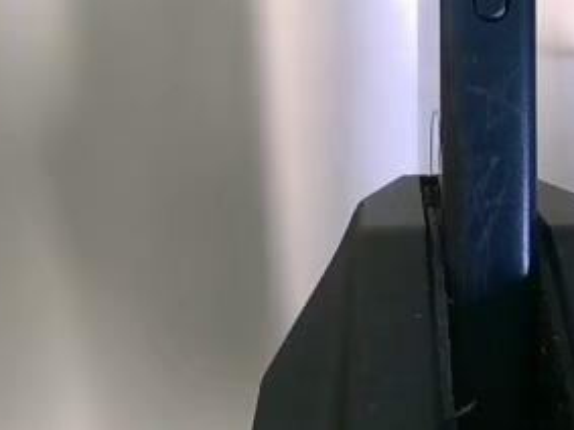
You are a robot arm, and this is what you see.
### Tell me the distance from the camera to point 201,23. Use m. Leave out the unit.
0.187

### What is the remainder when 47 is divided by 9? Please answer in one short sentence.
The remainder is 2.

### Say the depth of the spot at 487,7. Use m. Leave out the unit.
0.072

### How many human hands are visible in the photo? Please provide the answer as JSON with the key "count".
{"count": 0}

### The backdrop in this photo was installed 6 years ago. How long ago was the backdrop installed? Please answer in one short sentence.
The backdrop was installed 6 years ago.

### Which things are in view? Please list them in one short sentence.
A slim, scratched dark blue object, black gripper jaws and a blurred pale background are in view.

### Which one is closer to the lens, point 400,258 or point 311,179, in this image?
point 400,258

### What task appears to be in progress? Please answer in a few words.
Gripping a slim object.

